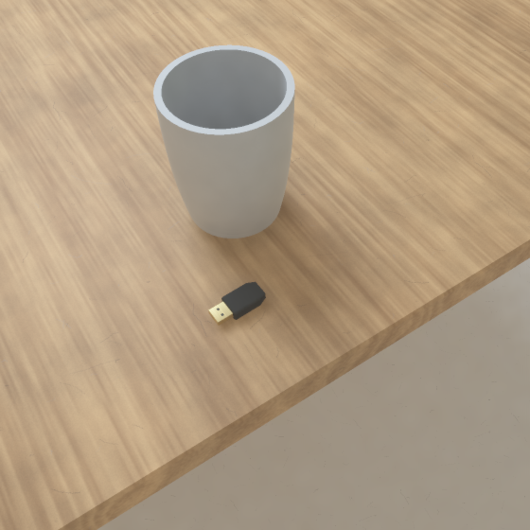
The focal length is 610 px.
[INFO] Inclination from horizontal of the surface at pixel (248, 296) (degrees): 1
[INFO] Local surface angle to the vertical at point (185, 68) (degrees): 0
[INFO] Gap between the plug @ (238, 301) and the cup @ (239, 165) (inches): 1.7
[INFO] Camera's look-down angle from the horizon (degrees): 54
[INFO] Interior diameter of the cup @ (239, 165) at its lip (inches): 3.1
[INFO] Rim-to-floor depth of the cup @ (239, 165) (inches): 4.0
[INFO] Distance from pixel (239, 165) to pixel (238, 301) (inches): 3.6
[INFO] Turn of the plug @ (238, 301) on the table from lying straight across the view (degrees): 35
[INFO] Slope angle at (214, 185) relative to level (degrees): 87
